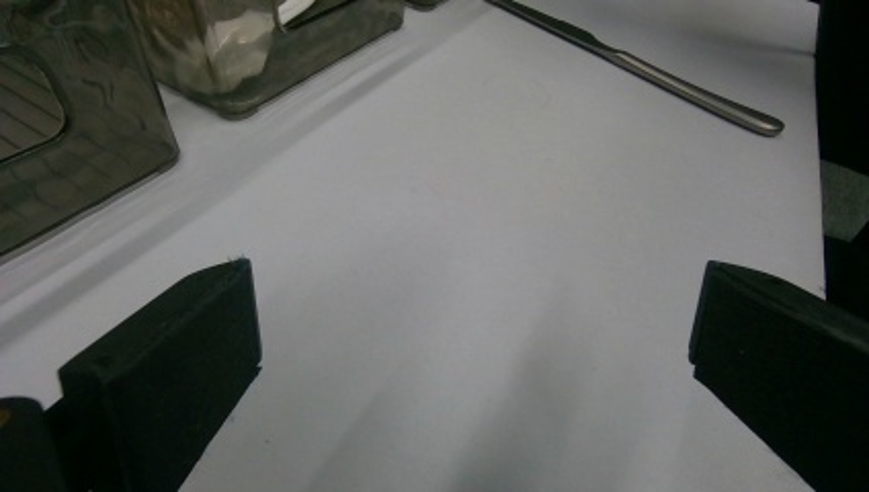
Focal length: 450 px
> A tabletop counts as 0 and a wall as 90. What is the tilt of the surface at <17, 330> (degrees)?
0
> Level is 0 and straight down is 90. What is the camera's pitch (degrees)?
50
